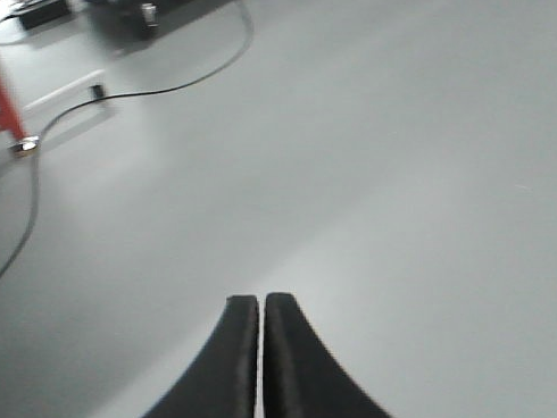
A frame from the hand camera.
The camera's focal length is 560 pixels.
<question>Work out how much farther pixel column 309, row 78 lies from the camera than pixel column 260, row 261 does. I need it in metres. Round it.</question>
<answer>0.5 metres.</answer>
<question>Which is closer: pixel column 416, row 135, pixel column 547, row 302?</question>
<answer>Pixel column 547, row 302.</answer>
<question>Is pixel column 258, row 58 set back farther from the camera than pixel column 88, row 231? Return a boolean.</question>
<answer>True</answer>
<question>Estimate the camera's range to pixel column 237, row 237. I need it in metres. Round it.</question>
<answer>1.4 metres.</answer>
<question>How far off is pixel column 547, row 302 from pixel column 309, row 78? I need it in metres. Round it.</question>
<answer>1.0 metres.</answer>
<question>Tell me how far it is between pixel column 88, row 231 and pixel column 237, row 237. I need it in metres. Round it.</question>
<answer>0.4 metres.</answer>
